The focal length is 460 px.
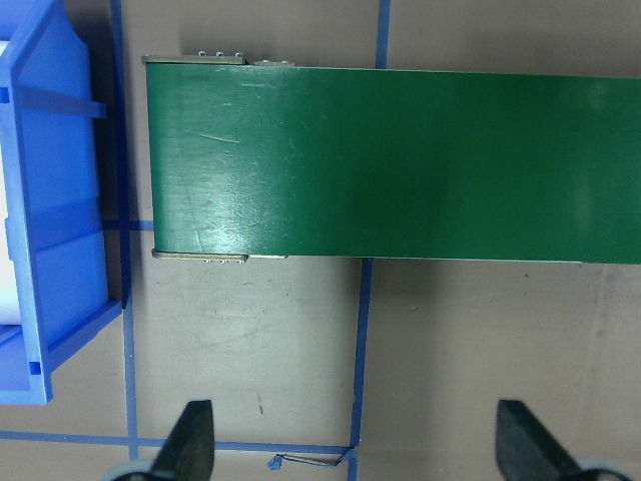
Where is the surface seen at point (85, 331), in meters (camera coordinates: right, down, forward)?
(-0.205, 0.077, 0.401)

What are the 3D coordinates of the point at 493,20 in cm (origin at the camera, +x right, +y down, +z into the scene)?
(15.2, -19.9, 41.6)

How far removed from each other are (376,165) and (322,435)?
0.989 feet

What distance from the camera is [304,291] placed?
1.537ft

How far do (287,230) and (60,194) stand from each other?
7.24 inches

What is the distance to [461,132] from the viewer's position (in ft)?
1.21

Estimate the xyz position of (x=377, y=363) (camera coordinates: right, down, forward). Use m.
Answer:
(0.056, 0.126, 0.484)

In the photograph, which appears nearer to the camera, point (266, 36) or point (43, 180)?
point (43, 180)

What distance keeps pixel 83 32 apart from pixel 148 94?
12.2cm

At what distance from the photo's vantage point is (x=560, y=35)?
0.42 meters

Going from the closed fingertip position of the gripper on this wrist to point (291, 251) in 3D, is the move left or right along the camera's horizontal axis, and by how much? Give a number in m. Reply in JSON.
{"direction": "left", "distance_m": 0.038}

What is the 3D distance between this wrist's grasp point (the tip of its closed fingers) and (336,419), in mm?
362

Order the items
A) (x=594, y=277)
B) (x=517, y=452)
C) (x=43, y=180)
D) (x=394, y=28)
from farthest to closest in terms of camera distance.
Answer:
(x=594, y=277) > (x=394, y=28) > (x=43, y=180) > (x=517, y=452)

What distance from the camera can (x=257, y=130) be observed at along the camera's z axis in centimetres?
36.9

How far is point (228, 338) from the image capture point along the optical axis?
47.8 cm

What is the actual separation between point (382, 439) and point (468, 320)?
0.527 ft

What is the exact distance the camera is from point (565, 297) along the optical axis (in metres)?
0.47

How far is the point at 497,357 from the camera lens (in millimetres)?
483

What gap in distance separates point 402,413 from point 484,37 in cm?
38.0

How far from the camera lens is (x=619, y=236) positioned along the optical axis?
0.38 metres

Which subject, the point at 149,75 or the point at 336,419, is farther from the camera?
the point at 336,419

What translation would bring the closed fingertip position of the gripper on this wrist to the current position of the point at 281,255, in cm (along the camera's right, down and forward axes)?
(-4.7, -4.7, 22.7)

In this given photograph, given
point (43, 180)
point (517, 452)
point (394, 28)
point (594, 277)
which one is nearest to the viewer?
point (517, 452)

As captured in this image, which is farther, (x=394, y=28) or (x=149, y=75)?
(x=394, y=28)

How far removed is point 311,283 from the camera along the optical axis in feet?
1.53

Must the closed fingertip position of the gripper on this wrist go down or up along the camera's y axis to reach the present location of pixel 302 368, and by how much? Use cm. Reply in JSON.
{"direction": "down", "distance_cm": 7.4}

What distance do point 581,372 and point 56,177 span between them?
53.1cm
